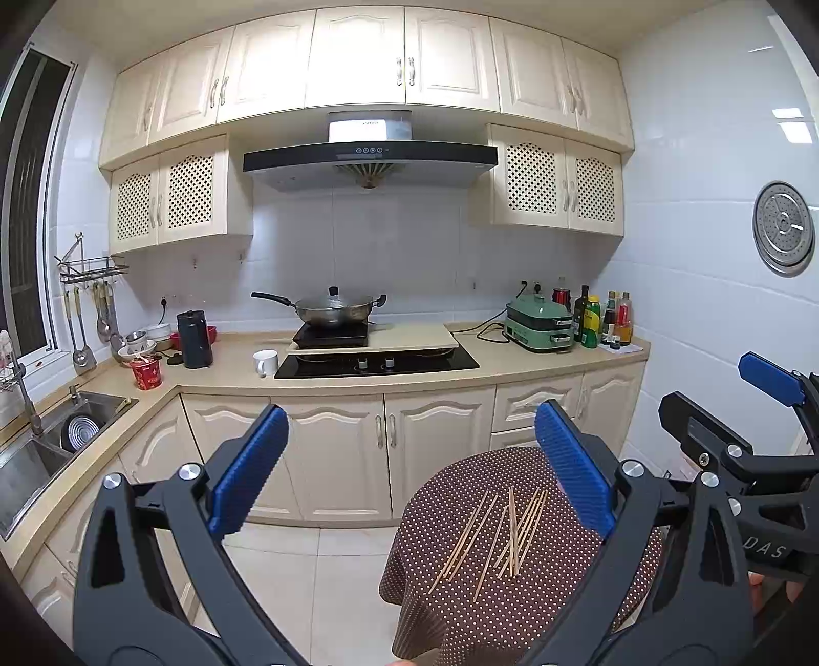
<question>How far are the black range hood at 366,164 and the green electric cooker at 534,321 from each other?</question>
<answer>91.2 centimetres.</answer>
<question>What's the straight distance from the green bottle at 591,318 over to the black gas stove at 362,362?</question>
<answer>100.1 centimetres.</answer>
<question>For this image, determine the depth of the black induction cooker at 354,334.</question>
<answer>115.9 centimetres.</answer>
